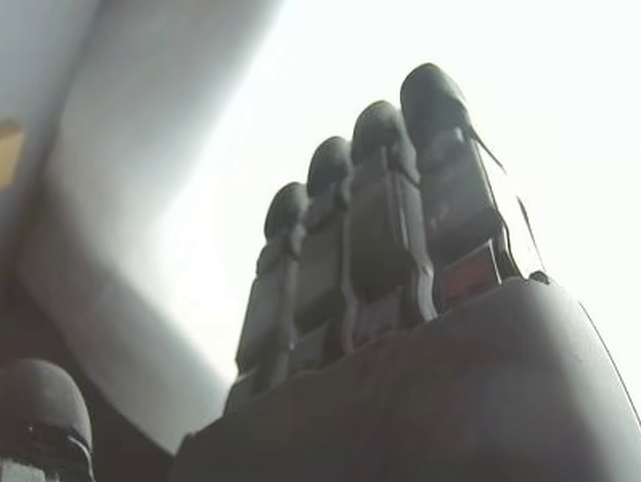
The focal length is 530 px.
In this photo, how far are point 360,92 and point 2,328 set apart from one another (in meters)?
0.51

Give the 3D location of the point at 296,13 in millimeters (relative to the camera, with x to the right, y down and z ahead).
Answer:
(-17, -150, 363)

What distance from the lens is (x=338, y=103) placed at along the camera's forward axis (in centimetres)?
38.6

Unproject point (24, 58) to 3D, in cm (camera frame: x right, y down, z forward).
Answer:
(-19.7, -12.2, 35.2)

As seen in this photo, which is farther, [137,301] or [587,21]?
[137,301]

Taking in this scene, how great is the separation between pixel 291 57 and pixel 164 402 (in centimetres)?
39.2

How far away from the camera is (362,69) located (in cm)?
37.2

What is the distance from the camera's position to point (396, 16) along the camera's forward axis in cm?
35.3

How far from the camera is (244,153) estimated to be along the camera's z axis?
42.1 centimetres

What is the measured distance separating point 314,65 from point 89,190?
237 mm

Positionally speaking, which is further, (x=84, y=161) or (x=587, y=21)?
(x=84, y=161)

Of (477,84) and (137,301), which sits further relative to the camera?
(137,301)

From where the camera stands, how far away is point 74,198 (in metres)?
0.48

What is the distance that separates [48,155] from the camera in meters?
0.46

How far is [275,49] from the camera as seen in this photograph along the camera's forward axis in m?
0.38

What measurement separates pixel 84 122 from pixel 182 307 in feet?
0.62

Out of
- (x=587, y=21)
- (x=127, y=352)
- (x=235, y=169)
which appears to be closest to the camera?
(x=587, y=21)

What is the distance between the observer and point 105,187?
464mm

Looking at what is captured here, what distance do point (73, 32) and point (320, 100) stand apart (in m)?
0.18

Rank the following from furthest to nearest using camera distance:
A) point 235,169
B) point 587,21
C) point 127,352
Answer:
point 127,352, point 235,169, point 587,21

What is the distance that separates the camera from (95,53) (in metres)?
0.40

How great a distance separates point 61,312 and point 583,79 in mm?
537

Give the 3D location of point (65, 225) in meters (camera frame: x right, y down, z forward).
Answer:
(-0.248, -0.015, 0.503)
